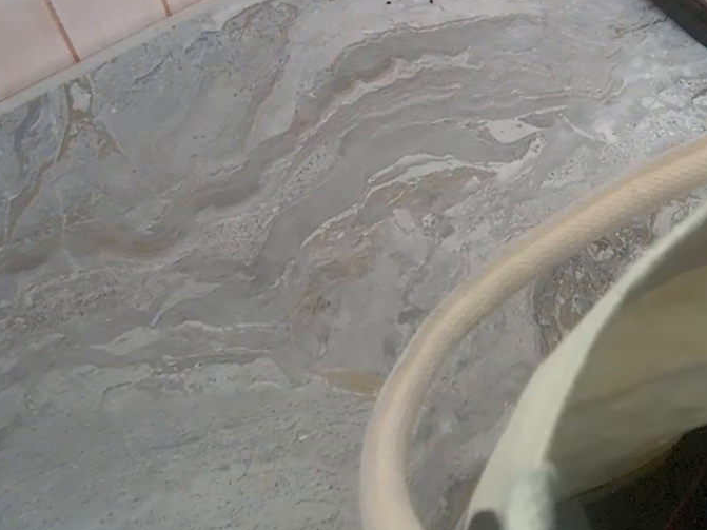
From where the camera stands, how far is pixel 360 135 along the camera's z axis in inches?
18.18

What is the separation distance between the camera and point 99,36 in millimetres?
526

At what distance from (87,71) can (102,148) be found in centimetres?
6.4

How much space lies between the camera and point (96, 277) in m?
0.436

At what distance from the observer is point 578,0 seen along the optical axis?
50.3 cm

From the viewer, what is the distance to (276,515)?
37.3 centimetres

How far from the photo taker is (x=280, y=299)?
0.420 metres

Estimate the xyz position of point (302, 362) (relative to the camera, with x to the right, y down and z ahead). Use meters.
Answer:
(-0.021, 0.046, 0.403)

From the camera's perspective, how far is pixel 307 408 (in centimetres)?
39.3

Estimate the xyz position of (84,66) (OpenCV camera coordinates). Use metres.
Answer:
(-0.169, -0.125, 0.508)

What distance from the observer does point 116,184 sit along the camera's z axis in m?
0.460

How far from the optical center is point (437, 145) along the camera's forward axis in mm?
453

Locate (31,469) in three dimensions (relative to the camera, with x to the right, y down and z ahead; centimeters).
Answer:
(-14.1, 8.4, 39.6)
